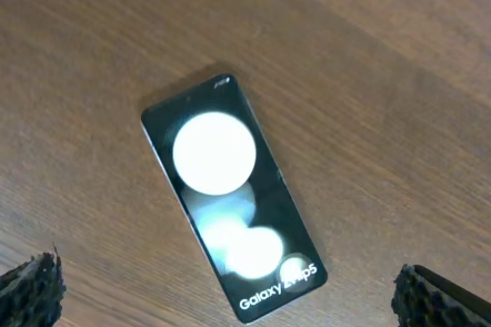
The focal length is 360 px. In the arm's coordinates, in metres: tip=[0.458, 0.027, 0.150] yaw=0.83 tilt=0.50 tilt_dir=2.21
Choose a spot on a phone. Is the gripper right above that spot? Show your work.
Phone: pixel (202, 129)
Going straight down, the gripper lands at: (211, 209)
Error right in the image ≈ -0.007 m
Error up in the image ≈ 0.055 m
Image right, in the arm's axes = (cos(yaw), sin(yaw)) = (cos(0.83), sin(0.83)) = (0.675, 0.738)
Image up, in the arm's axes = (-sin(yaw), cos(yaw)) = (-0.738, 0.675)
Move = error right × image right + error up × image up = -0.007 × (0.675, 0.738) + 0.055 × (-0.738, 0.675) = (-0.045, 0.032) m
Target = tip + move = (0.458, 0.027) + (-0.045, 0.032) = (0.413, 0.059) m
Length of the move = √((-0.045)² + 0.032²) = 0.055 m
Lined up (within 0.02 m)? 0.055 ≥ 0.02, so no
